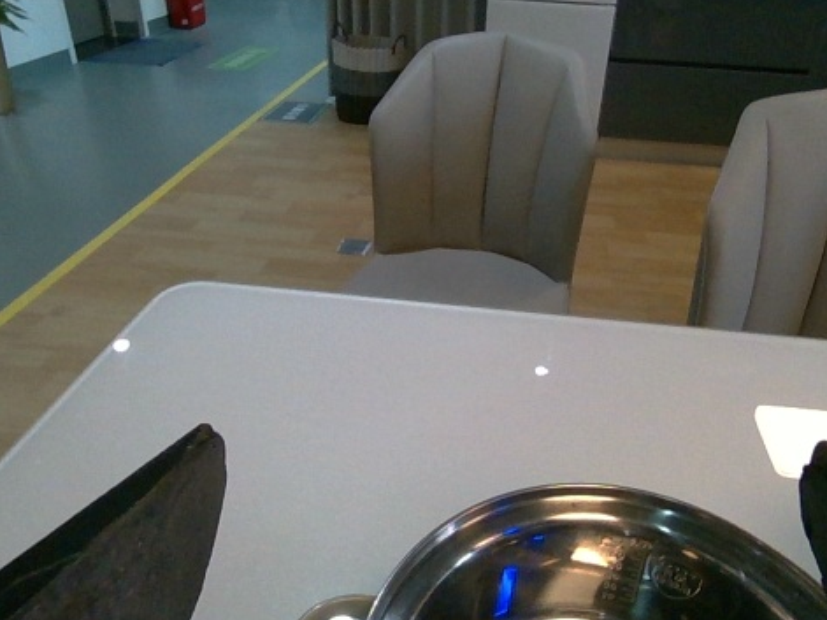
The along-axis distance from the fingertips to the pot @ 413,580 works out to 14.9 cm.
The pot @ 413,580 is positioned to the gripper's left.
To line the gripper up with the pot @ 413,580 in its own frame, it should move 2.4 cm to the left and 21.4 cm down.
